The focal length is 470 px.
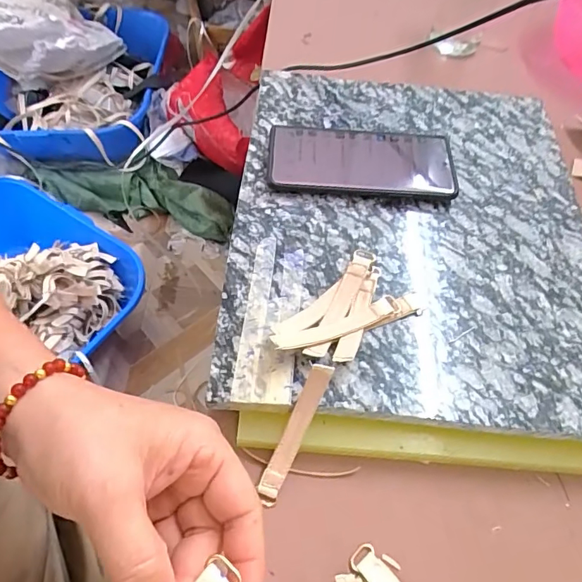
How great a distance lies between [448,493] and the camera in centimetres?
31.4

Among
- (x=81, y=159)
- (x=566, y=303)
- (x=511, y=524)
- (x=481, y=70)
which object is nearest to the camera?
(x=511, y=524)

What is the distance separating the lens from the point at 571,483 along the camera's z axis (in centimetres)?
32.3

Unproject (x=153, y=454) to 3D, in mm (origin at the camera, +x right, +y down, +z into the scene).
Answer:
(-59, 70, 201)

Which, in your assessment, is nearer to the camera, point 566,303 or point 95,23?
point 566,303

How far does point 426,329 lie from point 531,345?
7.6 cm

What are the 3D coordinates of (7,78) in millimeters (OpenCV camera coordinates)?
(-779, -585, 1290)

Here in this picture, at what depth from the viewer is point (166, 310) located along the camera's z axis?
1.14m

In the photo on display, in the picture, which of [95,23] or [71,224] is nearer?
[71,224]

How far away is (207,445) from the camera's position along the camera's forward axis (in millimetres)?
212

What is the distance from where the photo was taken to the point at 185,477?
20.9 centimetres

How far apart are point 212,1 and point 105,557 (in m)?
1.45

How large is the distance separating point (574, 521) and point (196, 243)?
1078mm

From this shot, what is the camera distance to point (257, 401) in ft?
0.99

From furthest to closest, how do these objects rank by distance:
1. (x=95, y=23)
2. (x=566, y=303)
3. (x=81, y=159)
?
1. (x=95, y=23)
2. (x=81, y=159)
3. (x=566, y=303)

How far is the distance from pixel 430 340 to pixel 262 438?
13.6 centimetres

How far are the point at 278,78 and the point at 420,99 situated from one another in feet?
0.47

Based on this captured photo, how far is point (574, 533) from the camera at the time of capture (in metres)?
0.31

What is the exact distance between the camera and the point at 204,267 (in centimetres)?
122.9

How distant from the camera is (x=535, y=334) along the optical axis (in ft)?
1.12

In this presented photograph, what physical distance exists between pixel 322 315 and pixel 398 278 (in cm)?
7.2

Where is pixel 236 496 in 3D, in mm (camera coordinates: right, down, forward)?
(-24, 91, 209)

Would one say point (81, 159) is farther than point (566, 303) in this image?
Yes
